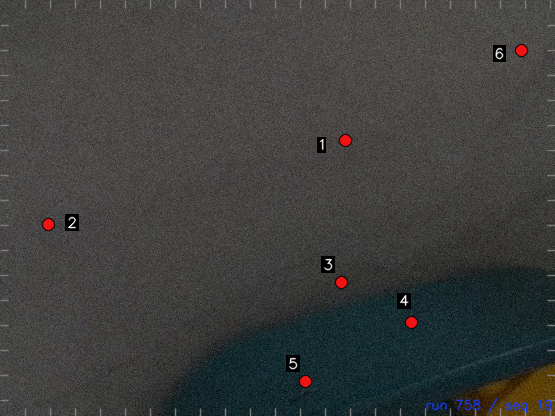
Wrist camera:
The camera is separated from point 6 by 20.5 cm.
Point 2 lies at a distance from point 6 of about 13.4 cm.
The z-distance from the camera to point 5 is 15.6 cm.
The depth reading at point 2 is 17.5 cm.
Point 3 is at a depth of 20.5 cm.
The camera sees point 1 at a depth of 19.4 cm.
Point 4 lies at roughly 17.4 cm from the camera.
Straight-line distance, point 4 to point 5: 3.3 cm.
